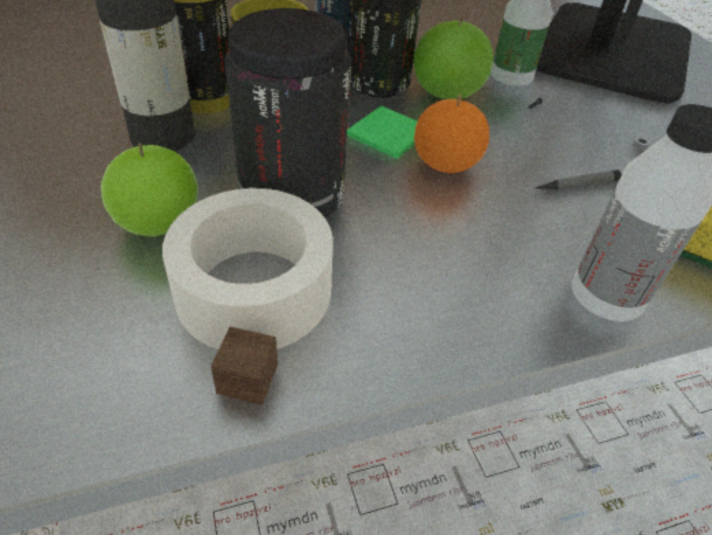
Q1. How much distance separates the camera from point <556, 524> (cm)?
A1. 118.8 cm

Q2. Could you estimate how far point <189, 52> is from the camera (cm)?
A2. 51.8 cm

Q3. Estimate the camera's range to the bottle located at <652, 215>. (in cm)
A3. 34.5 cm

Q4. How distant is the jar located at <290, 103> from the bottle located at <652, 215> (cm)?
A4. 23.4 cm

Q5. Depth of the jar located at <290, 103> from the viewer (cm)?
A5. 37.2 cm

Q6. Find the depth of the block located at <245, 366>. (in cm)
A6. 33.1 cm

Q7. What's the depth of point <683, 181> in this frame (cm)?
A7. 33.0 cm

